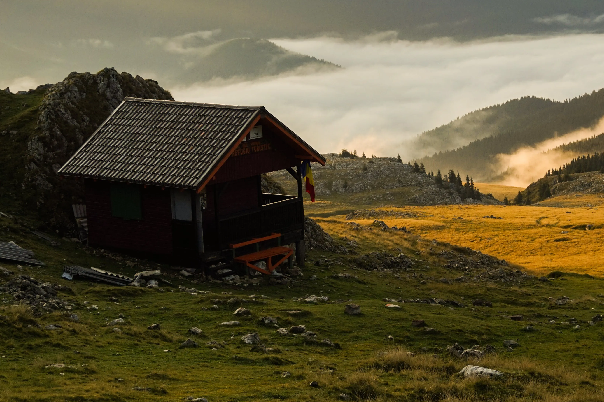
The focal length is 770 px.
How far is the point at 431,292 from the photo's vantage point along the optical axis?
37.0 m

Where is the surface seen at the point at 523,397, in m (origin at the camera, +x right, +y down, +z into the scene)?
(5.42, 4.82, 18.65)

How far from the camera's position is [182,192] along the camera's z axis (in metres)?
32.4

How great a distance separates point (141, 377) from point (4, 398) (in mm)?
3461

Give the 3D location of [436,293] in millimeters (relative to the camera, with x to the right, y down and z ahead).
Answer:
(6459, 4455, 36738)

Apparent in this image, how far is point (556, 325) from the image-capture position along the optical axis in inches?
1167

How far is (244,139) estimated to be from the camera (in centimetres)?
3380

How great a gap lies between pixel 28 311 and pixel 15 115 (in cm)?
2377

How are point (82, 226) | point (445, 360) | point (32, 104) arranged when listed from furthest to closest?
point (32, 104)
point (82, 226)
point (445, 360)

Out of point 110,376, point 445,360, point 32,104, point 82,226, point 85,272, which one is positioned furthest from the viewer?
point 32,104

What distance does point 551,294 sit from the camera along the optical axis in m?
40.2

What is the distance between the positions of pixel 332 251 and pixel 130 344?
24.4 metres

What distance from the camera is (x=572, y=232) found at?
73046 millimetres

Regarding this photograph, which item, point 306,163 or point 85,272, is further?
point 306,163

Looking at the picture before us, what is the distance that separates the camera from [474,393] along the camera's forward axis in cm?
1882

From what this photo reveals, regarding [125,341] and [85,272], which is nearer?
[125,341]

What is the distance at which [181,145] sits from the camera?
33.4 metres

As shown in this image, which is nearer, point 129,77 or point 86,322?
point 86,322

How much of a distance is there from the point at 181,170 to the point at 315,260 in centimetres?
1148

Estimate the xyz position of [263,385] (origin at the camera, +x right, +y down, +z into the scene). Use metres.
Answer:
(-0.91, 4.41, 18.59)

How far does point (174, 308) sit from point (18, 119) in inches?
811

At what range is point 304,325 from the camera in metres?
24.9

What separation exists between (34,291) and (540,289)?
89.6 ft
